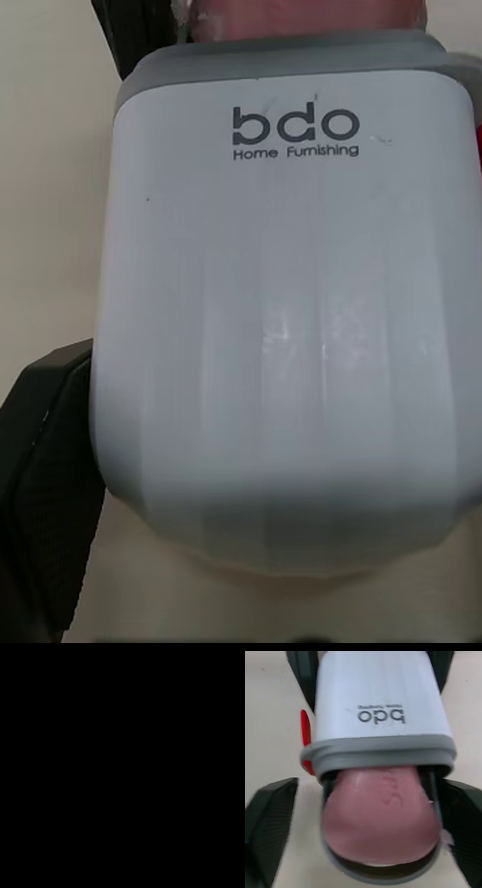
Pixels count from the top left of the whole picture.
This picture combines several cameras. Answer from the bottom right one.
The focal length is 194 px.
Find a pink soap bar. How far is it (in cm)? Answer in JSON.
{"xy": [381, 804], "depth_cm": 6.7}
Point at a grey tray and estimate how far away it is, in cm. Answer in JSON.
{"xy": [383, 876], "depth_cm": 7.8}
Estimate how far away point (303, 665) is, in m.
0.095
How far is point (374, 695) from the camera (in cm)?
8.0
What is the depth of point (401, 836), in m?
0.067
